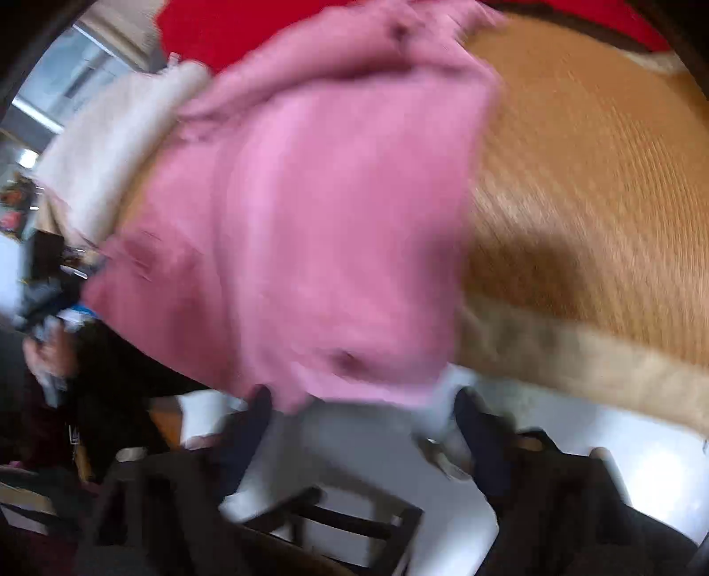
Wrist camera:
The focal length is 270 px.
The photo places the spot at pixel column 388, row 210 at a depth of 11 centimeters.
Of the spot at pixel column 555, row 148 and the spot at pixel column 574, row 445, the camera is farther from the spot at pixel column 574, row 445.
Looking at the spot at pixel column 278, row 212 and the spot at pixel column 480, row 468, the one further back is the spot at pixel column 278, row 212.
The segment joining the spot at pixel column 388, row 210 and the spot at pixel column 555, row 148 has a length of 8 centimeters.
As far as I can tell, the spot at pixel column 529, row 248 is 9 centimeters from the camera.
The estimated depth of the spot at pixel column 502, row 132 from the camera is 9 centimeters.
